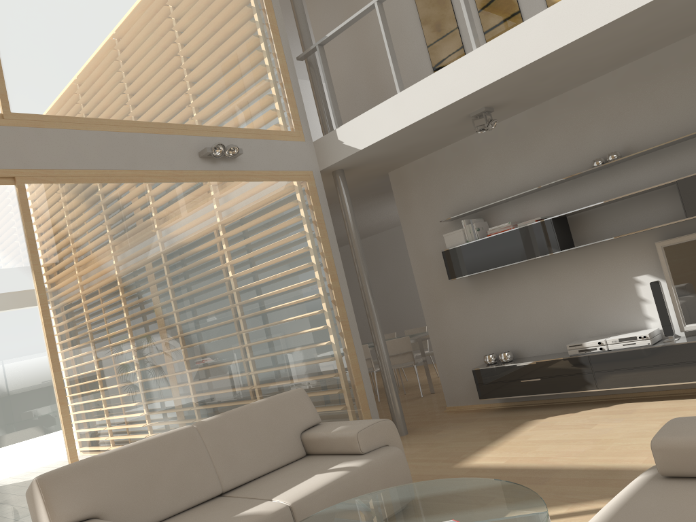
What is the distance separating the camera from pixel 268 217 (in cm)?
537

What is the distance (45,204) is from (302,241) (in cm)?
222

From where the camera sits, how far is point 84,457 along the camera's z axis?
386cm

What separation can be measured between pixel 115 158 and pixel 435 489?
129 inches

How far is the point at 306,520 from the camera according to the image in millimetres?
2805

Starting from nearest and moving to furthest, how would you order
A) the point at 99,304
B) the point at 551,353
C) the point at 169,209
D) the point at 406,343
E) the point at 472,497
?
the point at 472,497 < the point at 99,304 < the point at 169,209 < the point at 551,353 < the point at 406,343

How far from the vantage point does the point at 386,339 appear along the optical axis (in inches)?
374

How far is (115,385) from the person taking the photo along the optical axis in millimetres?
4103

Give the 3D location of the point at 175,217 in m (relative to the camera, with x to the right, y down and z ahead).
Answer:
(-1.35, -0.34, 4.72)

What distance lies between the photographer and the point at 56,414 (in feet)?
12.6

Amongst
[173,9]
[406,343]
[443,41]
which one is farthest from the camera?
[406,343]

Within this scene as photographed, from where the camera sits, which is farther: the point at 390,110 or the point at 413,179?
the point at 413,179

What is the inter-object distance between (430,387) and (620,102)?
437 cm

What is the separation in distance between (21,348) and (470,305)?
13.4ft

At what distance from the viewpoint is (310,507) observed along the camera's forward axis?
10.1ft

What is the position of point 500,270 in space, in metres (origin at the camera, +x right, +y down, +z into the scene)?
(1.50, 0.10, 5.91)

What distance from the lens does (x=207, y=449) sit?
3512 mm

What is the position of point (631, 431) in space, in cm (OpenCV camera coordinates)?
(198, 119, 421)

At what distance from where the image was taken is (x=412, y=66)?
6392 millimetres

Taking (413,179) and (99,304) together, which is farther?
(413,179)

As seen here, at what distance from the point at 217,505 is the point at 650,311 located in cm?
375

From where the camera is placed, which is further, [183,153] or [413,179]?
[413,179]

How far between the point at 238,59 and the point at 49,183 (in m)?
2.21
